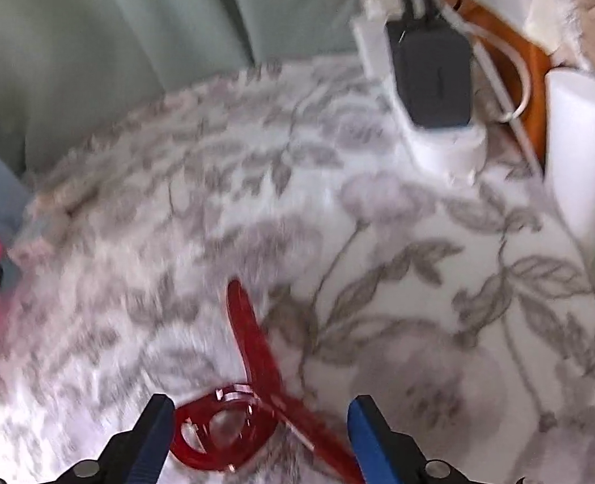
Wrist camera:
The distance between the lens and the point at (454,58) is 14 cm.
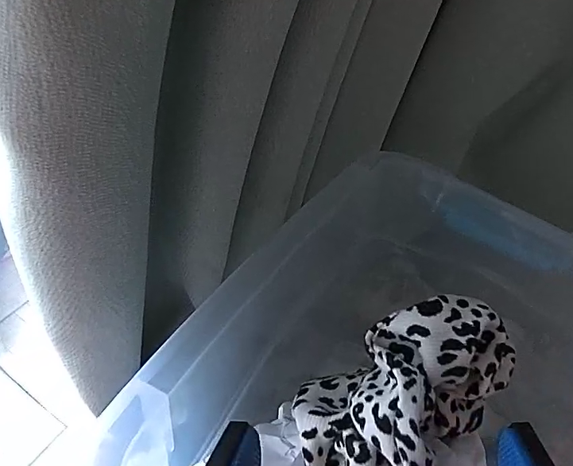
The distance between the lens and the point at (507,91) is 33 cm.
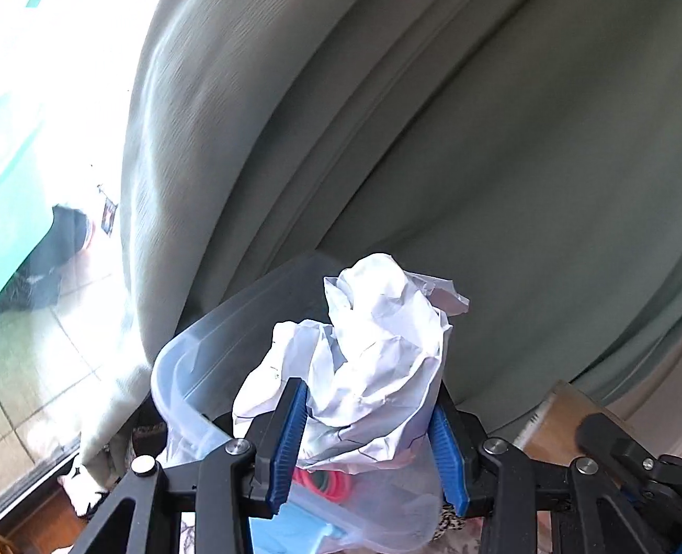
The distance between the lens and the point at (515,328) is 50 cm.
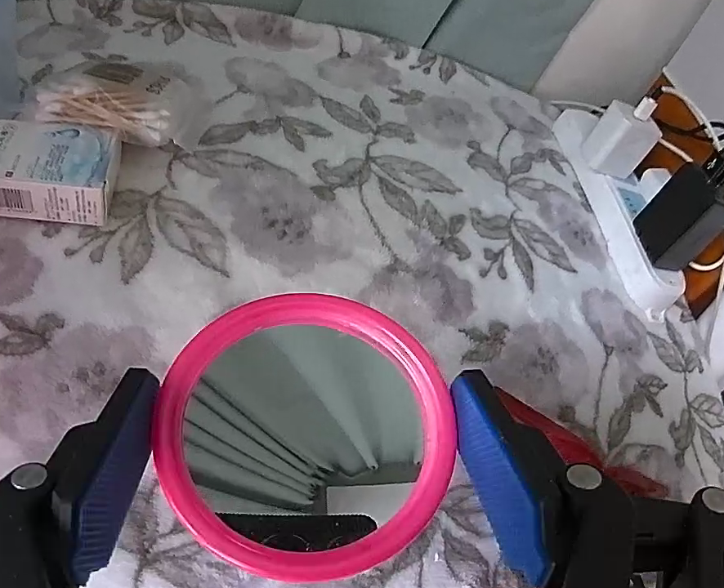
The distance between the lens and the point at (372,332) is 12 cm.
